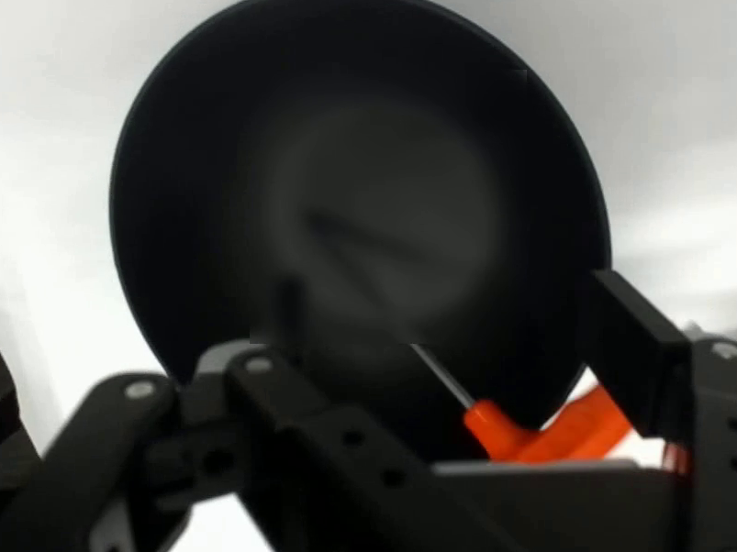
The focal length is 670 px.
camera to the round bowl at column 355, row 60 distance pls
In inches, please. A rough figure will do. The round bowl at column 355, row 60 sits 11 in from the camera.
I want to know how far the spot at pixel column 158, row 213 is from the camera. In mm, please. Relative to the camera, the spot at pixel column 158, row 213 sits at a depth of 295 mm.
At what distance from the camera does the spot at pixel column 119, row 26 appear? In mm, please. The spot at pixel column 119, row 26 sits 347 mm from the camera.
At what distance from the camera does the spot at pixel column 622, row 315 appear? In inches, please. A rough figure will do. In camera coordinates, the spot at pixel column 622, row 315 has a depth of 6 in.
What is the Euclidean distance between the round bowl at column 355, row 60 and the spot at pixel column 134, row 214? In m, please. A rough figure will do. The 3D distance between the round bowl at column 355, row 60 and the spot at pixel column 134, row 214 comes to 0.11 m.
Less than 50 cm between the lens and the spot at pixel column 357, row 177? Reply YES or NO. YES
